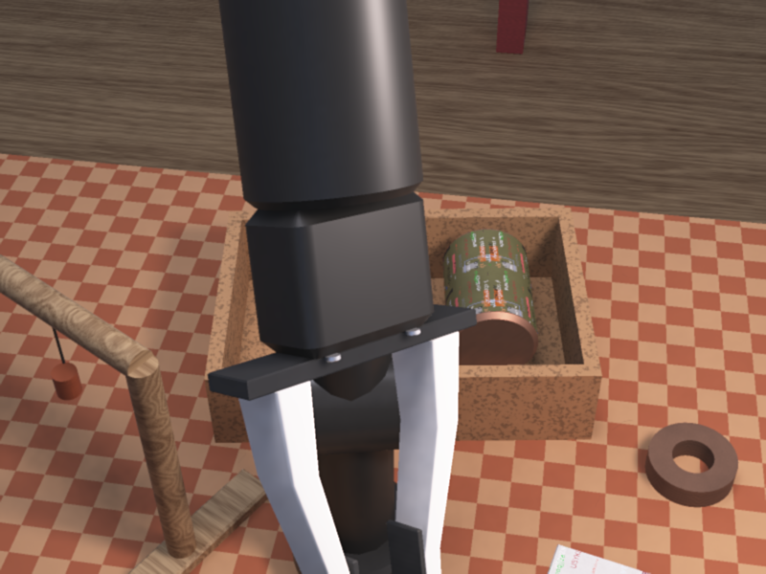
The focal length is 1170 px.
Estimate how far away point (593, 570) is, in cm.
65.9
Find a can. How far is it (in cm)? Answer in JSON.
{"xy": [495, 295], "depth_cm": 94.2}
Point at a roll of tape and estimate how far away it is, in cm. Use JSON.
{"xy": [686, 481], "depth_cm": 87.5}
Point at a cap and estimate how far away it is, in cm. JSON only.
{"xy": [66, 381], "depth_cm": 78.3}
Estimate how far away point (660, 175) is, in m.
2.39
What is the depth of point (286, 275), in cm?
34.4
